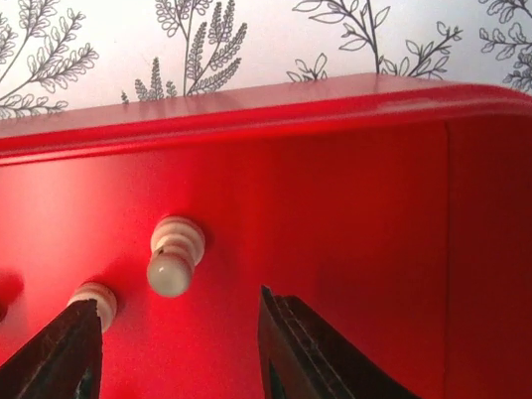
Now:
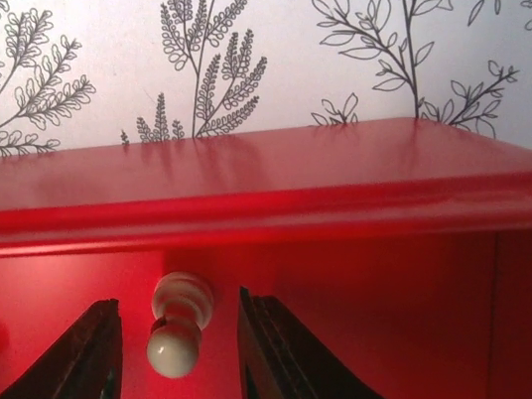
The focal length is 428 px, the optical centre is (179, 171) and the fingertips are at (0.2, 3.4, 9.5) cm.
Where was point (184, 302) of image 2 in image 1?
[180, 238]
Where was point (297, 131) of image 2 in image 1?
[274, 87]
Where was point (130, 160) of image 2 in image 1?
[129, 116]
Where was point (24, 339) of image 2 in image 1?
[36, 284]
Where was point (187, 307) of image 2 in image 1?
[183, 242]
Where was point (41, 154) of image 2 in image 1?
[51, 114]
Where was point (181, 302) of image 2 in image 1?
[178, 238]
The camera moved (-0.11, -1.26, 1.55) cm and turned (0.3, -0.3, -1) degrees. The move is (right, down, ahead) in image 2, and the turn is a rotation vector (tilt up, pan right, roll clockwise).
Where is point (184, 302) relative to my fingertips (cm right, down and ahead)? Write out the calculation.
Same point in image 1: (180, 238)
Lens distortion: small
With the camera's turn undone = (180, 238) rotated by (-0.3, 0.3, 1) degrees = (181, 240)
Shift in y = 240 − 302 = -62 px
Pixels from centre = 240 − 171 = 69 px
Depth = (focal length × move down − pixels from centre × move ahead) / shift = (428 × (-1.26) − 69 × 1.55) / (-62) = (-539.28 − 106.95) / (-62) = -646.23 / (-62) = 10.4 cm
Right of the camera = (x − centre x) × depth / focal length = (184 − 179) × 10.4 / 428 = 0.1 cm
Down from the camera = (y − centre y) × depth / focal length = (302 − 171) × 10.4 / 428 = 3.2 cm
From the fingertips = (right, down, depth) − fingertips = (0.1, 3.2, 10.4) − (0.2, 3.4, 9.5) = (-0.1, -0.2, 0.9) cm
Would the fingertips close on that exact spot? maybe
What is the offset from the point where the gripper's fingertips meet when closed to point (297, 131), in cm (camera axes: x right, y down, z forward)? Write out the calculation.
Same point in image 1: (274, 87)
Lens distortion: small
With the camera's turn undone = (274, 87) rotated by (-0.3, 0.3, 1) degrees = (278, 91)
Shift in y = 91 − 131 = -40 px
Pixels from centre = 91 − 171 = -80 px
Depth = (focal length × move down − pixels from centre × move ahead) / shift = (428 × (-1.26) − (-80) × 1.55) / (-40) = (-539.28 − (-124)) / (-40) = -415.28 / (-40) = 10.4 cm
Right of the camera = (x − centre x) × depth / focal length = (297 − 179) × 10.4 / 428 = 2.9 cm
Down from the camera = (y − centre y) × depth / focal length = (131 − 171) × 10.4 / 428 = -1.0 cm
From the fingertips = (right, down, depth) − fingertips = (2.9, -1.0, 10.4) − (0.2, 3.4, 9.5) = (2.7, -4.4, 0.9) cm
Would the fingertips close on that exact spot? no
